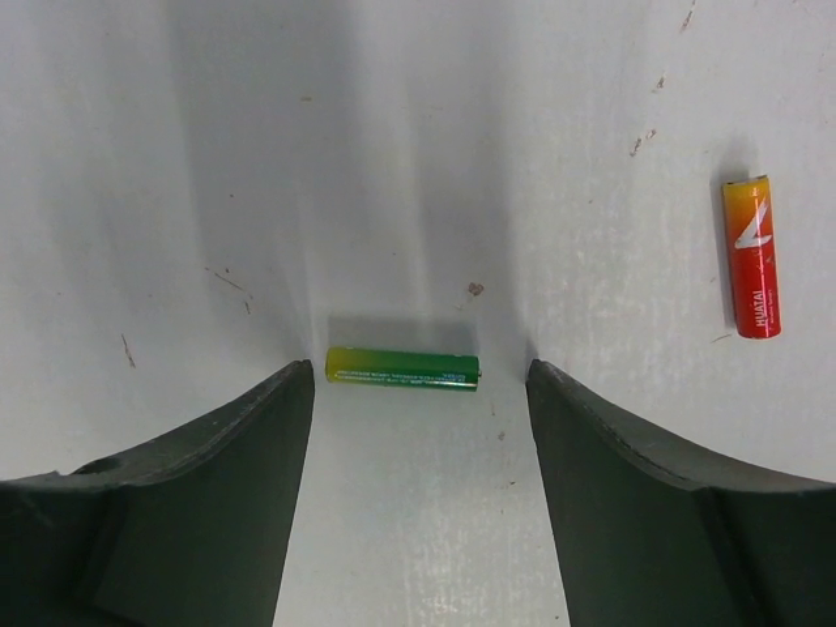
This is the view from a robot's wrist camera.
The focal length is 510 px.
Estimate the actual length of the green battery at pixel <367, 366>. 1.7 inches
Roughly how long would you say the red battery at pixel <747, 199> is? 1.7 inches
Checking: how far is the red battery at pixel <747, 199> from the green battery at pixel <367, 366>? 4.3 inches
